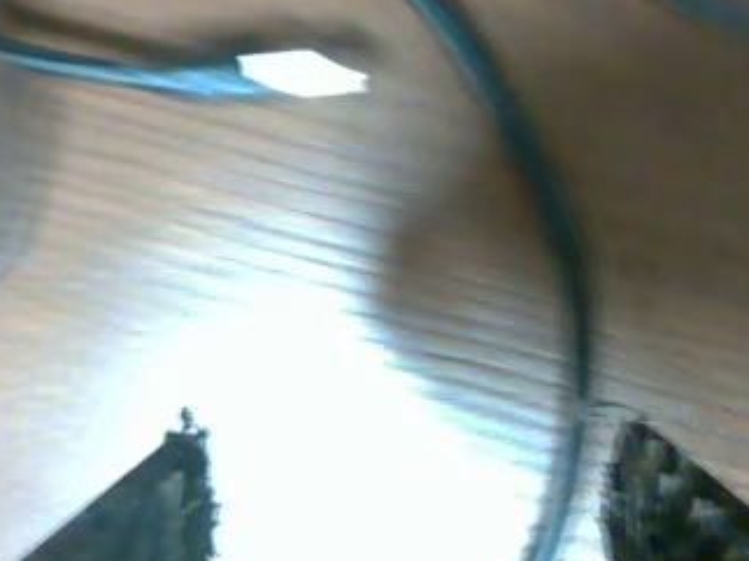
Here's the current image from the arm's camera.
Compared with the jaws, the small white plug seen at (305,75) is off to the left.
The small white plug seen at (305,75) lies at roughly 13.5 cm from the camera.
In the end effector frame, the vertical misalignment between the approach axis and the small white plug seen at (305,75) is 3.9 cm up.
